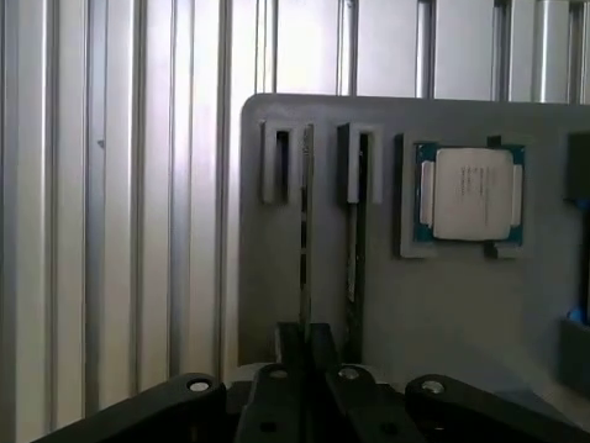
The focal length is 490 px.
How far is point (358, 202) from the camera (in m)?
0.214
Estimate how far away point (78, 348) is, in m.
0.229
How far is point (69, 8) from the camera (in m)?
0.226
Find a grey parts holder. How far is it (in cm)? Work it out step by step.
Position in the image: (465, 314)
Opposite edges: (241, 237), (581, 250)
Span in the image = sqrt((581 - 241)^2 + (250 - 237)^2) = 340 px
Physical span ≈ 17.1 cm
Depth = focal length * physical span / span in the image = 490 * 17.1 / 340 = 24.6 cm
